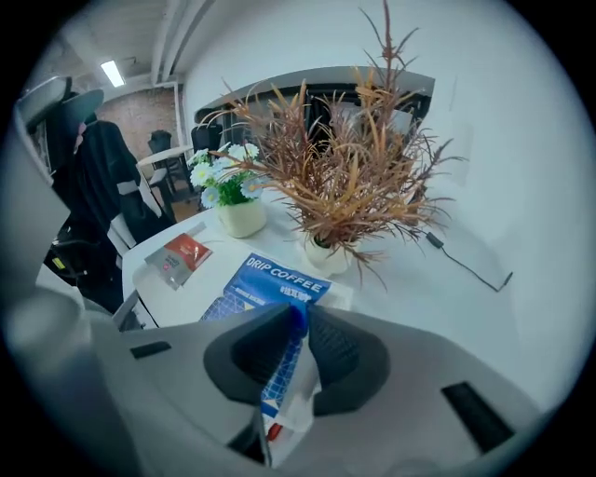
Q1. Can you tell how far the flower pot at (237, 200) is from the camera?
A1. 24.9 centimetres.

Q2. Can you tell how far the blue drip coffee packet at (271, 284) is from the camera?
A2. 13.7 centimetres.

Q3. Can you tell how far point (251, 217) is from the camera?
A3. 28.1 centimetres.

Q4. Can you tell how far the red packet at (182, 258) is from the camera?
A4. 14.7 centimetres.

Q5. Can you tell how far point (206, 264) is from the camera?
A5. 15.4 centimetres.

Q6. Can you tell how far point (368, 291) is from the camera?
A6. 22.0 centimetres.

